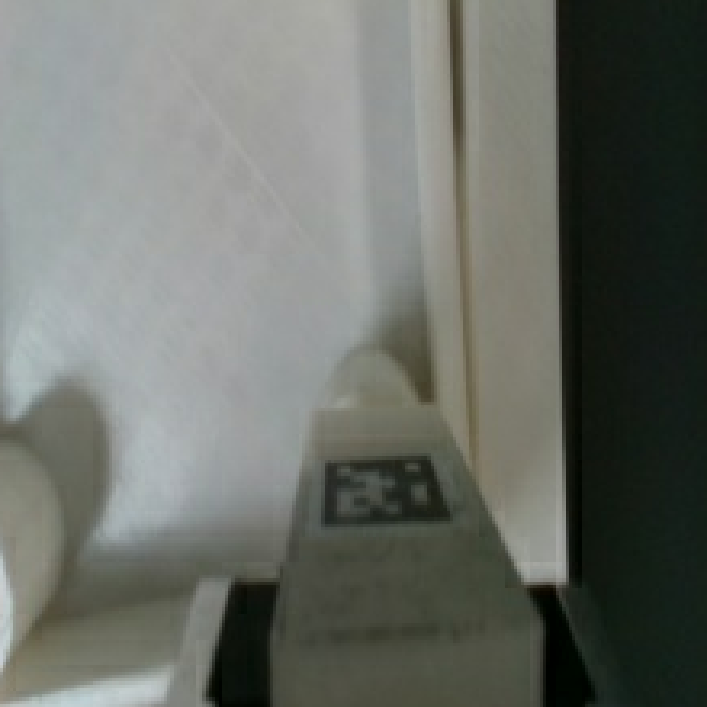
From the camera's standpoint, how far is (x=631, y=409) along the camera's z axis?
14.9cm

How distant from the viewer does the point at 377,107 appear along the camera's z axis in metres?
0.14

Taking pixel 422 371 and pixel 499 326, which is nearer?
pixel 499 326

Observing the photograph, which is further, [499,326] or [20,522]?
[20,522]

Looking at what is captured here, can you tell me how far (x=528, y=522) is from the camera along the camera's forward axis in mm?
125

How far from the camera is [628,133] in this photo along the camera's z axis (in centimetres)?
14.0

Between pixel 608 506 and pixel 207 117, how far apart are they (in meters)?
0.13

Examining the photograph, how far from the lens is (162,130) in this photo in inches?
5.67

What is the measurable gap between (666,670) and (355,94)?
0.452 ft

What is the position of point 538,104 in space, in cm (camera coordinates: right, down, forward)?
(4.1, -3.1, 11.2)

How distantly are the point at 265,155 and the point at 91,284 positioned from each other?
2.21 inches

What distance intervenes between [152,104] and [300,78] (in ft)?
0.14

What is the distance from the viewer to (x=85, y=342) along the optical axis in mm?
152

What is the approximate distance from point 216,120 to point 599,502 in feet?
0.42

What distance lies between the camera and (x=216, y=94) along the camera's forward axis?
0.14m

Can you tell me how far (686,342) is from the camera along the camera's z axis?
14.6 cm

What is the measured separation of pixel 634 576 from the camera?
0.508ft

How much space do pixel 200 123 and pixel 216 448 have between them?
0.176ft

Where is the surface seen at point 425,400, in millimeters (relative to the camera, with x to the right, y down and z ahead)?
(21, 8, 148)

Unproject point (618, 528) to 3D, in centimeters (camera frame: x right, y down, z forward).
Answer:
(8.0, 3.0, 15.3)

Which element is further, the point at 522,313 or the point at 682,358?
the point at 682,358
